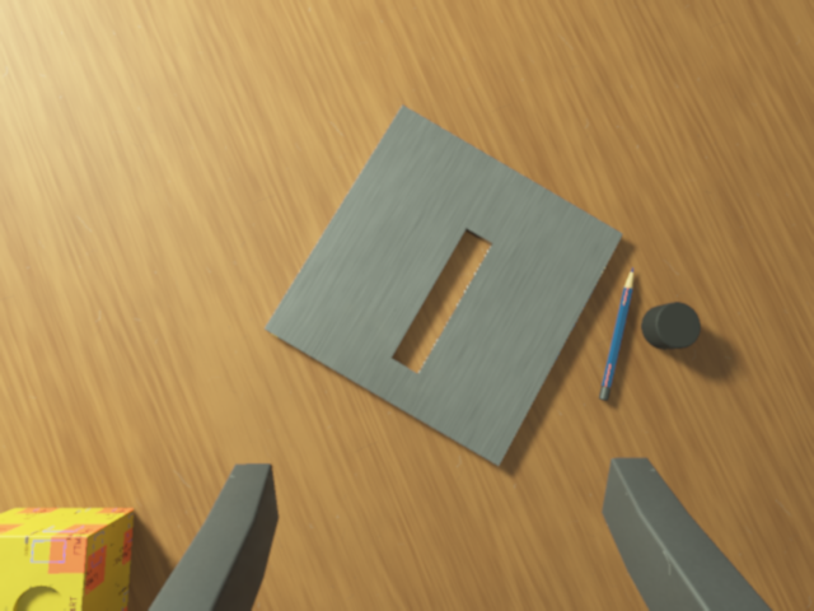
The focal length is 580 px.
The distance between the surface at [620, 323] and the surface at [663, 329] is 3.2 cm.
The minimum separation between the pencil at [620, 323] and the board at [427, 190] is 2.1 cm.
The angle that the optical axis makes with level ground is 82 degrees.
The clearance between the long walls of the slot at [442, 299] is 2.5 cm.
